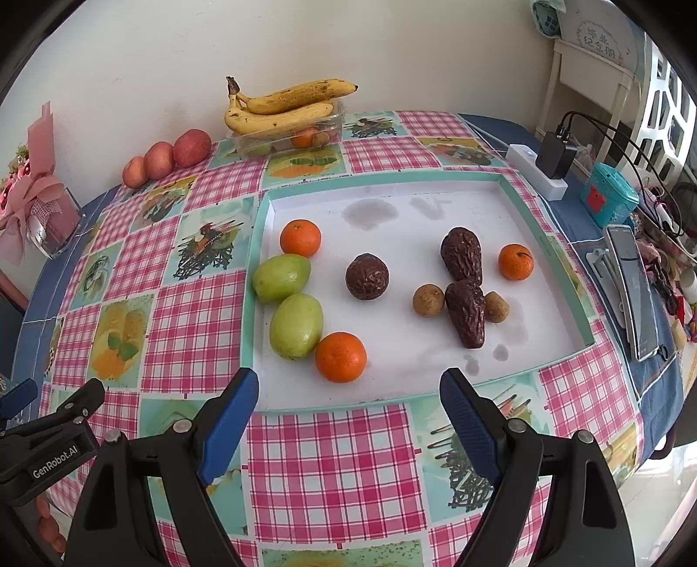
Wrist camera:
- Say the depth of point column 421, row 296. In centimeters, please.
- roughly 19.9 cm
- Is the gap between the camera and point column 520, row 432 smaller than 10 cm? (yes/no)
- yes
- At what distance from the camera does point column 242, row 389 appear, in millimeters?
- roughly 94 mm
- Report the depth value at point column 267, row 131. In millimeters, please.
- roughly 315 mm
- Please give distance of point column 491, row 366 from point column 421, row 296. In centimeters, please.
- roughly 8.2 cm
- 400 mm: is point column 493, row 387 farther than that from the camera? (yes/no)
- no
